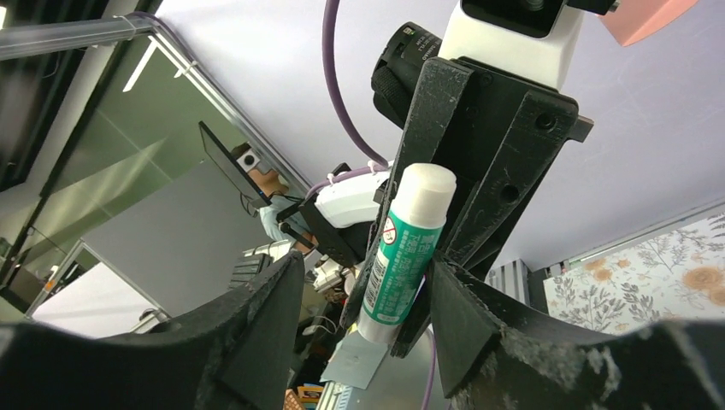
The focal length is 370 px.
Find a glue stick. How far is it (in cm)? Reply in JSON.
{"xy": [414, 224], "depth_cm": 12.3}
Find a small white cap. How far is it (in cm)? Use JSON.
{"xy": [427, 188], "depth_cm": 11.8}
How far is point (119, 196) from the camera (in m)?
3.46
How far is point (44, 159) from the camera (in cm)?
331.0
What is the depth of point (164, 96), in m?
2.74
